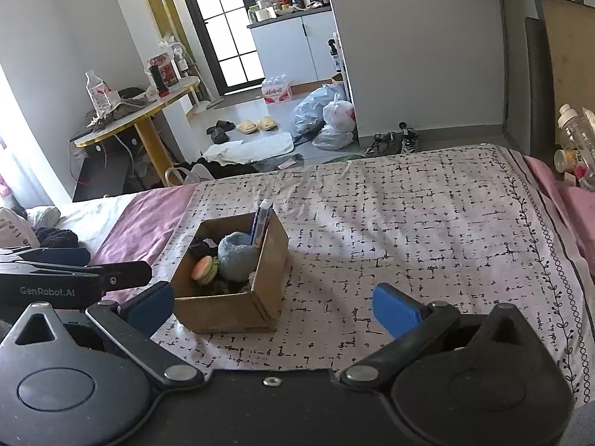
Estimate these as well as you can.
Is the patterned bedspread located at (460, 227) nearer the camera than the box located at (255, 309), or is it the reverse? box
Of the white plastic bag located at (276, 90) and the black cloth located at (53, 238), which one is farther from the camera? white plastic bag
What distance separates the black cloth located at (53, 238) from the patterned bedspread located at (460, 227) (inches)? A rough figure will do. 43
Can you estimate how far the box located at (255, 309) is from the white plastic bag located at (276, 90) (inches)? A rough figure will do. 102
